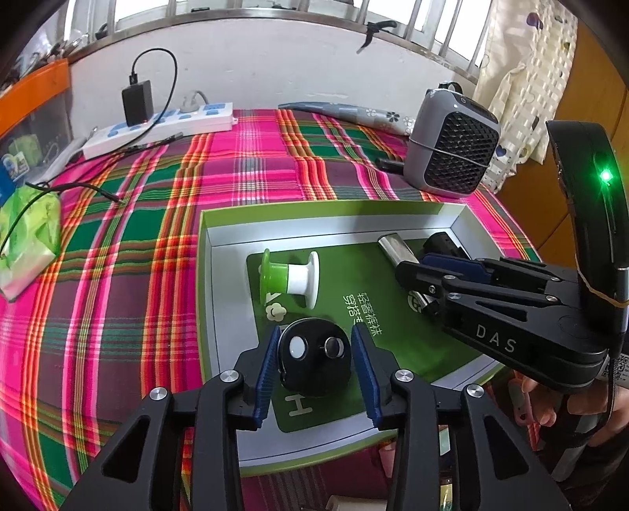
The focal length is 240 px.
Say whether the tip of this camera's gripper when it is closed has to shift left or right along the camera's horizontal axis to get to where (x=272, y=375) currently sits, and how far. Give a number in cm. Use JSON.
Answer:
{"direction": "left", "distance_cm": 1.7}

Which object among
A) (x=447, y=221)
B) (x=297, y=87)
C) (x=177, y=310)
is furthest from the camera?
(x=297, y=87)

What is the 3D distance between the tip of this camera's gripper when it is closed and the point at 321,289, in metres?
0.035

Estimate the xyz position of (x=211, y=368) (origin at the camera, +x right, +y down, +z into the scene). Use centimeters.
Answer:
(-4.8, 4.8, 10.0)

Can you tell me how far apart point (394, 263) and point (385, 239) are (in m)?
0.021

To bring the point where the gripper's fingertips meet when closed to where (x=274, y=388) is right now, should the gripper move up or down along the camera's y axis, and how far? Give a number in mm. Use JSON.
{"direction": "down", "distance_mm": 29}

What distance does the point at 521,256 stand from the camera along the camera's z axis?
240 mm

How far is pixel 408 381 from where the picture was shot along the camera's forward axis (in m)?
0.074

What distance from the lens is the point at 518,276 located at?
11.7 centimetres

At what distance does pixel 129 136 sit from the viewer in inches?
9.12

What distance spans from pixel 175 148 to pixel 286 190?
0.559ft

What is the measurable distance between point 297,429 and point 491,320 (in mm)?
105

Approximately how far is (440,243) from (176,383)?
21.3 cm

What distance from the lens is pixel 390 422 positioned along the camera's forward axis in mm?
65

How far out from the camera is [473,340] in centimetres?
8.6

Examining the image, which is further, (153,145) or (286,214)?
(153,145)

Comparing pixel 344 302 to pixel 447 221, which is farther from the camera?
pixel 447 221

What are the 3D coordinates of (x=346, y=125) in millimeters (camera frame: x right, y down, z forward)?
(57, -246, 365)

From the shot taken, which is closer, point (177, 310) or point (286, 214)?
point (177, 310)

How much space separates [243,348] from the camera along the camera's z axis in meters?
0.126

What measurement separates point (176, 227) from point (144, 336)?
0.298 ft

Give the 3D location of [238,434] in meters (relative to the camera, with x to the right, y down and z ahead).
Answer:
(-0.038, 0.085, 0.097)

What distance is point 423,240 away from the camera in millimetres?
206

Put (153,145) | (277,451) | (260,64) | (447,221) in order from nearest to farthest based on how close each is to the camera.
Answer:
(277,451) → (447,221) → (153,145) → (260,64)

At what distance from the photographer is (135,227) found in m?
0.162

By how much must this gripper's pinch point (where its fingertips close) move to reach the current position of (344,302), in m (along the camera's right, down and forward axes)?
(0.020, -0.012, 0.025)

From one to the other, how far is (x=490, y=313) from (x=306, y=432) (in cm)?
10.5
